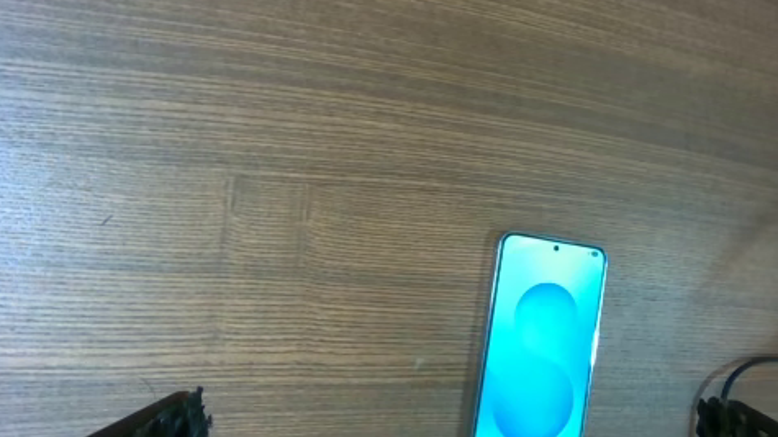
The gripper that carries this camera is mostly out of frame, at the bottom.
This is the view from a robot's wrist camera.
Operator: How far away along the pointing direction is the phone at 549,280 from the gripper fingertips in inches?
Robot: About 7.7 inches
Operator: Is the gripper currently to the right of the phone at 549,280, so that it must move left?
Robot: Nope
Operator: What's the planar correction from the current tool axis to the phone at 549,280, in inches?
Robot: Right by 1.9 inches, then down by 3.4 inches
